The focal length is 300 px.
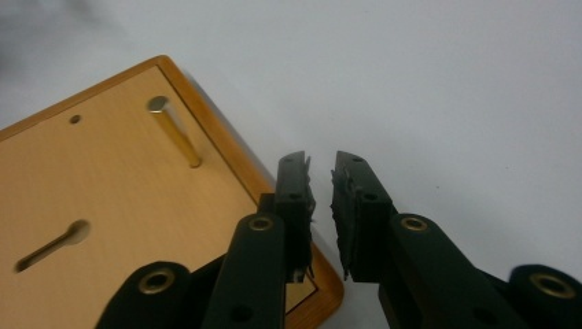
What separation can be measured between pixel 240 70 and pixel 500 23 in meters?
0.181

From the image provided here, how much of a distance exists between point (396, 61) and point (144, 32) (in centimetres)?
19.0

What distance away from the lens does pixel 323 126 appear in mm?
170

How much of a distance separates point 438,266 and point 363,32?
0.192 meters

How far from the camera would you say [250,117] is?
17.7 centimetres

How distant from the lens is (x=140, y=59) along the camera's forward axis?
0.703 feet

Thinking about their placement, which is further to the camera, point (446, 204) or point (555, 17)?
point (555, 17)

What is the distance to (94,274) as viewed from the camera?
0.377 ft

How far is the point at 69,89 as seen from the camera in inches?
8.00

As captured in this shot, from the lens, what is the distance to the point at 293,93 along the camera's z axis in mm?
185

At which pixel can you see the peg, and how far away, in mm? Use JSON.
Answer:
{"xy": [175, 135], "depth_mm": 117}

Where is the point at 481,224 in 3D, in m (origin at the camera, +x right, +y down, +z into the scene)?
(0.086, 0.027, 0.134)

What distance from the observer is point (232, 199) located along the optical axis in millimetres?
127

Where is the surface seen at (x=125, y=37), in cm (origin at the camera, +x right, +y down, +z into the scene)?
(-12.8, -9.8, 23.0)

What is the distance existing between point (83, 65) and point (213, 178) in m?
0.164

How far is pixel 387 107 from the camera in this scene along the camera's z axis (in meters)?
0.173

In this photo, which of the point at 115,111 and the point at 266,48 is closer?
the point at 115,111

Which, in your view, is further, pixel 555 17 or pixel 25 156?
pixel 555 17
